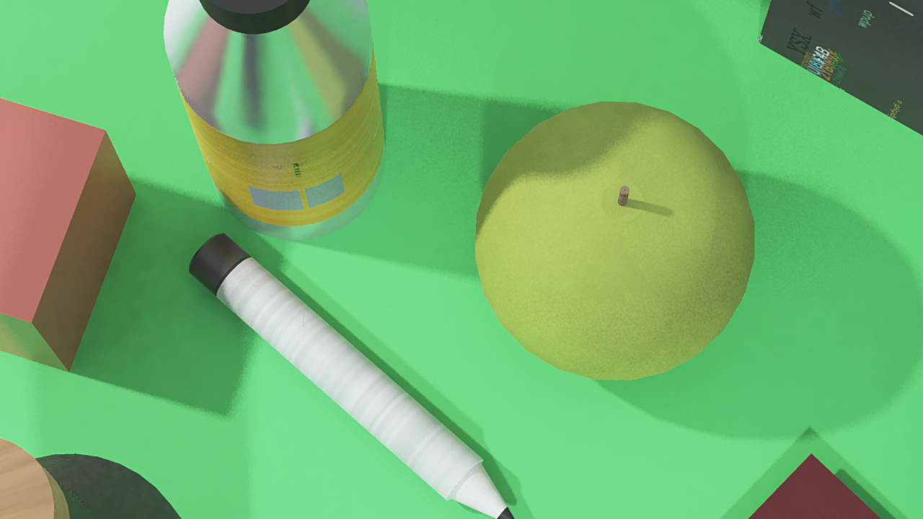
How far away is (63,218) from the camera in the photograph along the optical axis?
2.007 feet

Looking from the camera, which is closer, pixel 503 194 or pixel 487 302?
pixel 503 194

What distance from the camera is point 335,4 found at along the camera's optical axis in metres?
0.563

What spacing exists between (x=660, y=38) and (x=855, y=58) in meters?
0.064

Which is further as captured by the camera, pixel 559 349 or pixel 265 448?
pixel 265 448

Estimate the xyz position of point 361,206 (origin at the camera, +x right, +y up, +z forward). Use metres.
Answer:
(-0.030, 0.016, 0.668)

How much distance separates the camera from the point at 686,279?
0.598 metres

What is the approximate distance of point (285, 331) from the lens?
0.647 meters

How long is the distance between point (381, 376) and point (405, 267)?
0.040 m

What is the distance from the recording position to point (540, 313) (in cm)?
60.5

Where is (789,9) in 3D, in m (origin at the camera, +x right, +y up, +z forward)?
(0.097, 0.074, 0.654)

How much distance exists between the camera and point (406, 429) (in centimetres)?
63.8

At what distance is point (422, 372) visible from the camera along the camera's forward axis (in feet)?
2.162

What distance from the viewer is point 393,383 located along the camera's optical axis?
2.119 ft

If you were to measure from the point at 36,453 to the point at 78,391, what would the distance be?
0.022m

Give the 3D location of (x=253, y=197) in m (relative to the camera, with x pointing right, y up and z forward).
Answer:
(-0.060, 0.018, 0.635)

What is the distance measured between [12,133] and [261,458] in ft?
0.393

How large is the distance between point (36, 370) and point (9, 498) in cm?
24.8

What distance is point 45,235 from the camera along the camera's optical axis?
61.0 centimetres
